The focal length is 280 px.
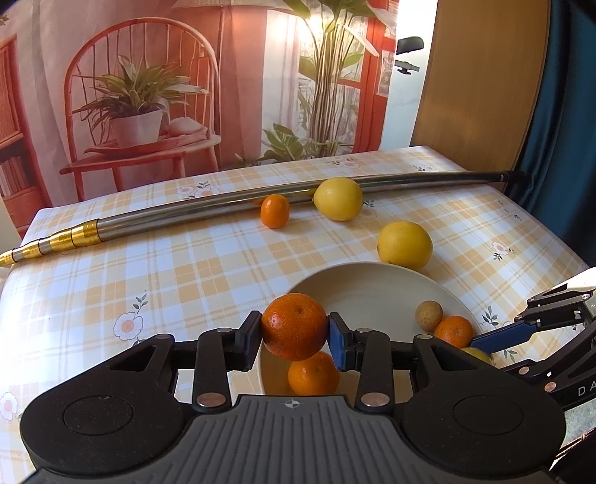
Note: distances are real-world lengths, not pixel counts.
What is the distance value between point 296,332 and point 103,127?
68.2 centimetres

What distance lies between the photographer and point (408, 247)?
0.25m

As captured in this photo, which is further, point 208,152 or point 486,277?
point 208,152

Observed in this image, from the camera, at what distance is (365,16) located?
0.51m

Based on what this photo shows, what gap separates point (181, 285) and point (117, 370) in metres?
0.19

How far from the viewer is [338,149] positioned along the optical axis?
763 mm

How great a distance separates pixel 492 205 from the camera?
0.42m

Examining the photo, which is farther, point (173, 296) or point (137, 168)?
point (137, 168)

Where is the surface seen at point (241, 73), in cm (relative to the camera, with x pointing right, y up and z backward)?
(-11.9, 41.6, -55.2)

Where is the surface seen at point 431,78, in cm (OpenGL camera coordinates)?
(34.6, 43.1, -53.6)

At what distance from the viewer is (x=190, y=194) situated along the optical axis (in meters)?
0.37

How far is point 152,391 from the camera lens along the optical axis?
5.9cm

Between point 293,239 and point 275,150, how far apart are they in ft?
1.60

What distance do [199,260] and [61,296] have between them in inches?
6.46

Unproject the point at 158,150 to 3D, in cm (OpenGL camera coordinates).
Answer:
(-33.3, 25.0, -60.5)

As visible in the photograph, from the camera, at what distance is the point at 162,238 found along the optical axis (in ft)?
0.97

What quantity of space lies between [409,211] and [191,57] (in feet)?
1.81

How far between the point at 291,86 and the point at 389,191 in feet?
1.34

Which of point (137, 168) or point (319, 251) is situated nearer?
point (319, 251)

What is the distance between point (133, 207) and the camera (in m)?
0.34

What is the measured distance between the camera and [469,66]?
1.494 ft

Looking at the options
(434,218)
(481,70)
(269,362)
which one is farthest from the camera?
(481,70)

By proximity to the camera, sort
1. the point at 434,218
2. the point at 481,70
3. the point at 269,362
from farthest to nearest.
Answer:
the point at 481,70 → the point at 434,218 → the point at 269,362
